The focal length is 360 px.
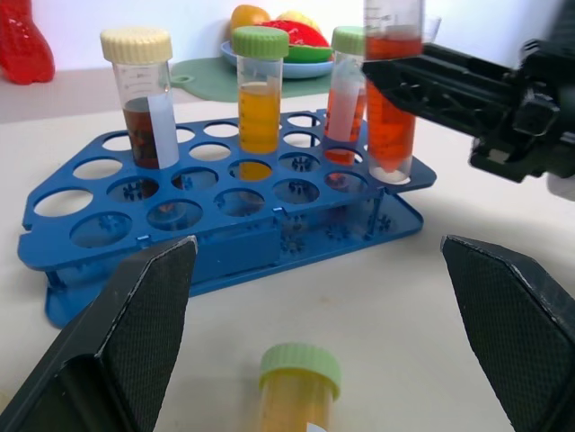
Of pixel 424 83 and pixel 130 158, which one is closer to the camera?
pixel 424 83

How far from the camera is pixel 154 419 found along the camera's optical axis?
70 millimetres

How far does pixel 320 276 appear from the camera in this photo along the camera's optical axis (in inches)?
8.57

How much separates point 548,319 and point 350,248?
17.6cm

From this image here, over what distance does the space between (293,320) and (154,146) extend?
5.18 inches

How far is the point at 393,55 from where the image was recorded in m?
0.180

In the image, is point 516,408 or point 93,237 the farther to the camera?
point 93,237

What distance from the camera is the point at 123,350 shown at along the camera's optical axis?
2.41 inches

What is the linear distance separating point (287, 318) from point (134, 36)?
0.545 feet

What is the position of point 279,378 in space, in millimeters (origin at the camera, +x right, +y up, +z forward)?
(-3, -64, 142)

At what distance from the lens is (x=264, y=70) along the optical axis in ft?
0.709

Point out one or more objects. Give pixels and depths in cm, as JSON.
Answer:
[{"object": "yellow tube", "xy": [295, 391], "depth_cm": 13.6}, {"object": "cream cap", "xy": [137, 46], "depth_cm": 17.9}]

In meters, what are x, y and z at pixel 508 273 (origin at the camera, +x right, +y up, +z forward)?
(0.045, -0.011, 0.072)

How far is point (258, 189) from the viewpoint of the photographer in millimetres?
213

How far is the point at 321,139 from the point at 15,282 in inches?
8.52

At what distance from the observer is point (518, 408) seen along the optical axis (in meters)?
0.069

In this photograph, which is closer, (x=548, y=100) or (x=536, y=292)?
(x=536, y=292)

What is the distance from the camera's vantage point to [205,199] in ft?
0.657
